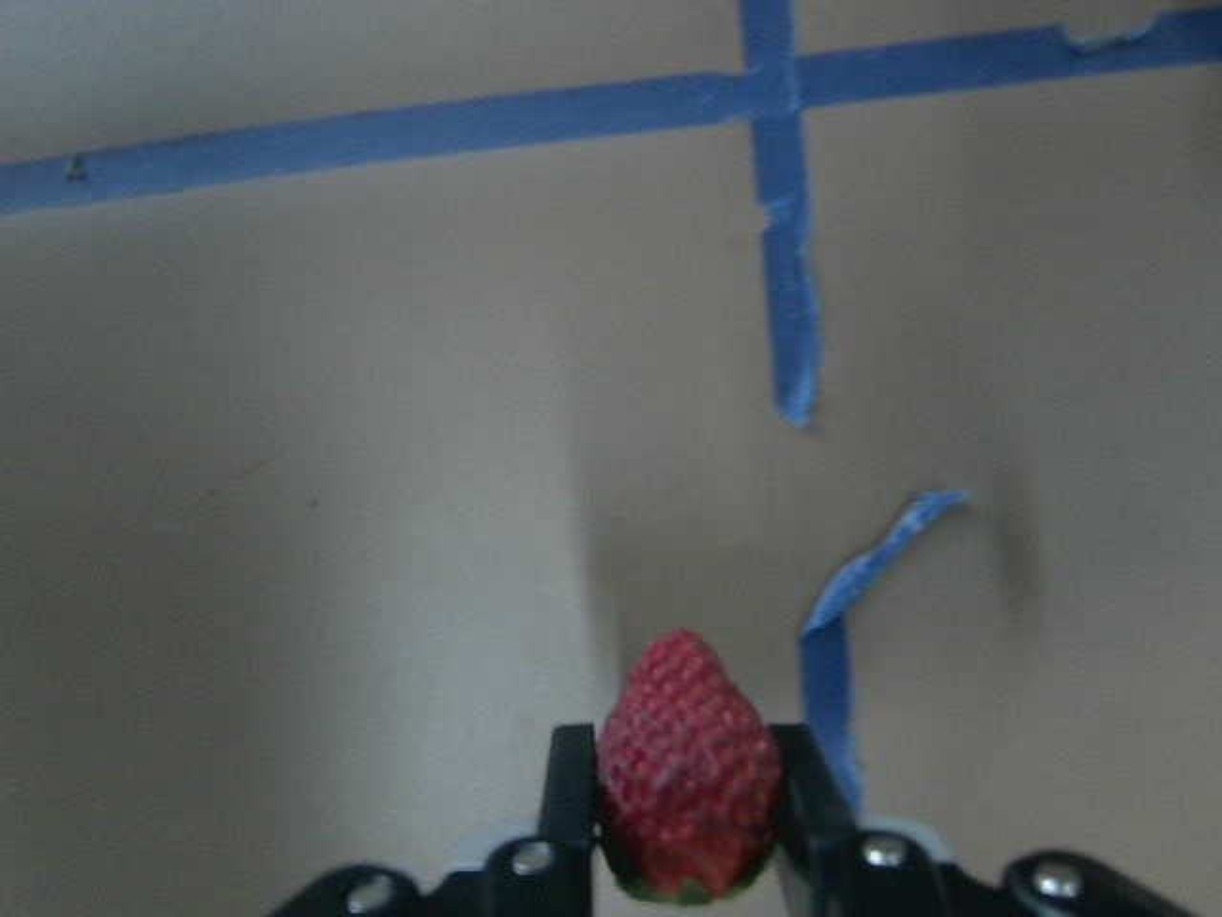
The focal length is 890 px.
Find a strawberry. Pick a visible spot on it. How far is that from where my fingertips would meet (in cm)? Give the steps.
Where the fingertips would meet: pixel (681, 781), depth: about 16.0 cm
Strawberry: pixel (690, 759), depth: about 13.5 cm
Forward = object depth - fingertip depth = 13.5 - 16.0 = -2.5 cm
Right of the fingertips: about -0.1 cm
Down from the fingertips: about -1.2 cm
Total distance = sqrt(forward^2 + right^2 + down^2) = sqrt((-2.5)^2 + (-0.1)^2 + (-1.2)^2) = 2.8 cm
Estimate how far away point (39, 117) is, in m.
0.174
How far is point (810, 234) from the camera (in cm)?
16.8
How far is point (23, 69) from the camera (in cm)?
17.4
